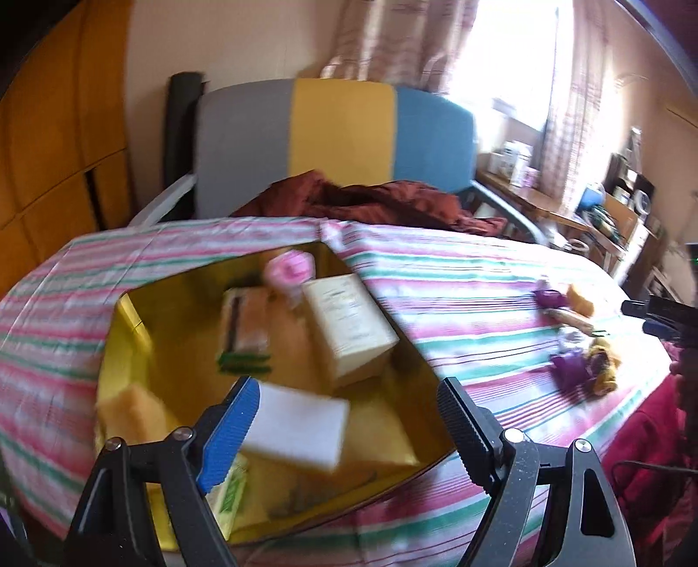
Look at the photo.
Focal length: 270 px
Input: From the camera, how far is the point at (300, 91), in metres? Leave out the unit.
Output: 0.735
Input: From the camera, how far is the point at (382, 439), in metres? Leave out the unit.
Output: 0.206
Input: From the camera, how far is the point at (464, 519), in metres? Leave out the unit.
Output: 0.148
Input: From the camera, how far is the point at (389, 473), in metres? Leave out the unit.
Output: 0.184
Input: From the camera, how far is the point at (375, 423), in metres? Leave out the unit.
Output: 0.216
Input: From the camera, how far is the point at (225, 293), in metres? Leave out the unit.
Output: 0.315
